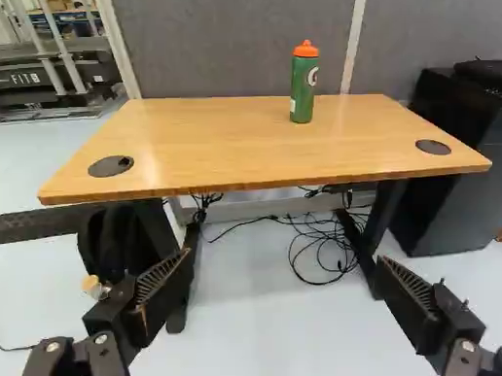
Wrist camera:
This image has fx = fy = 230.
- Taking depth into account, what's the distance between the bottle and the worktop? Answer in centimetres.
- 26.1 cm
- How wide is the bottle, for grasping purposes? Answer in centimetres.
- 6.9 cm
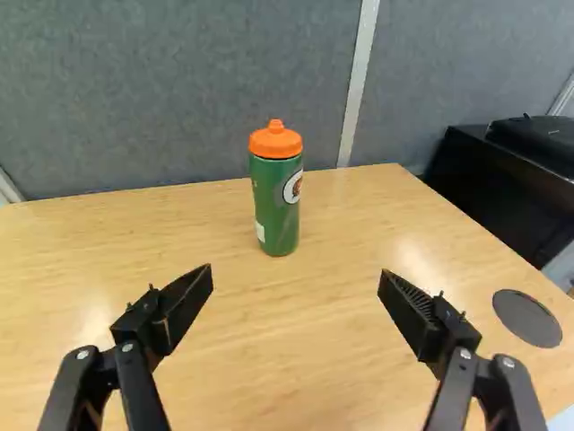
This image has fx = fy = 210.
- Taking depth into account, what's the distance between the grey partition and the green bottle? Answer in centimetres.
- 36.1 cm
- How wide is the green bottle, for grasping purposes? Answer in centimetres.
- 6.7 cm
